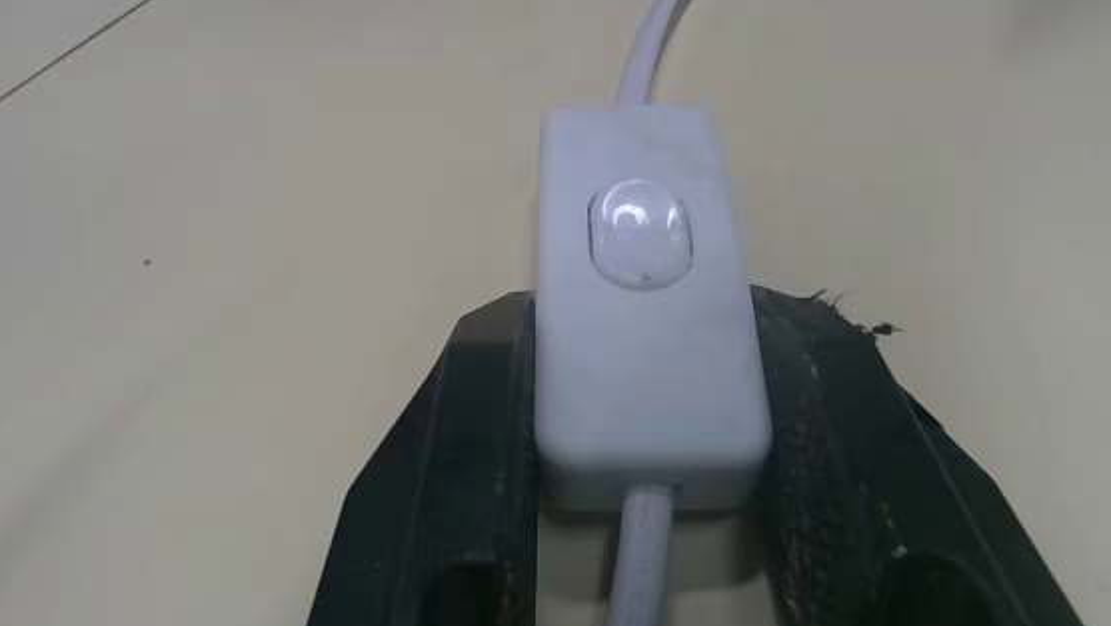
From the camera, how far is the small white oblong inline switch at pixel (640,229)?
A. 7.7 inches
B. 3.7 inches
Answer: B.
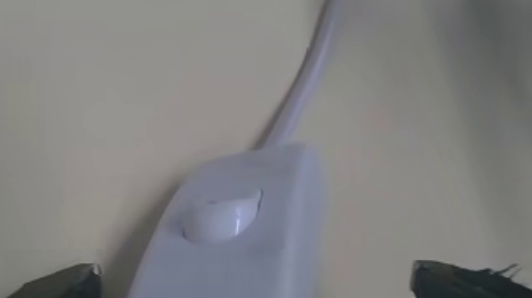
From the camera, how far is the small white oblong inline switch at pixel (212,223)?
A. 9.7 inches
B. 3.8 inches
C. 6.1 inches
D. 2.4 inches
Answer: B.
